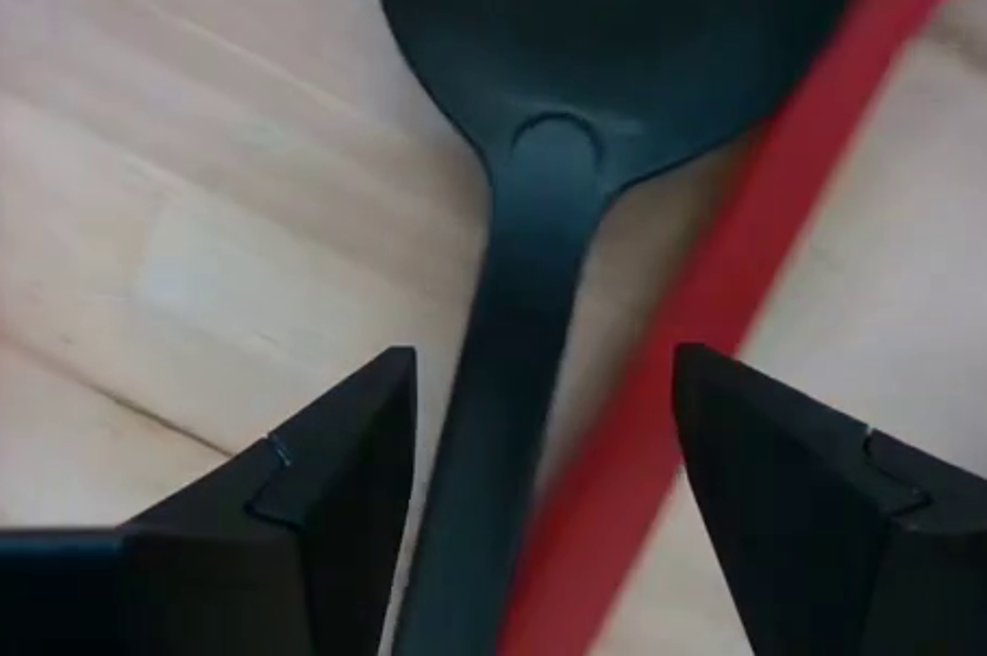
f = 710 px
Operator: For the gripper to line up with the black slotted spoon located at (551, 200), what vertical move in the gripper's frame is needed, in inches? A rough figure will do. Format: JSON Count down as positive.
Robot: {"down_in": -1}
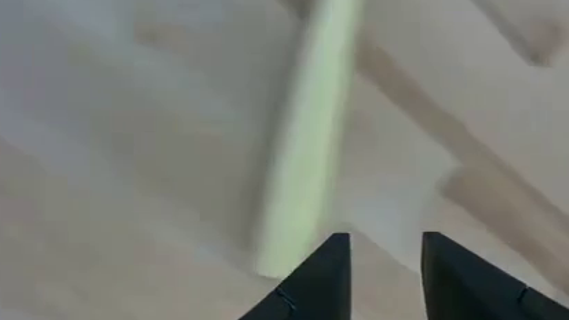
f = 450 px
Operator: For the gripper to line up with the cream-handled utensil, what vertical move in the gripper's frame is needed, in inches? A rough figure will do. Format: JSON Positive means down.
Robot: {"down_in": -1}
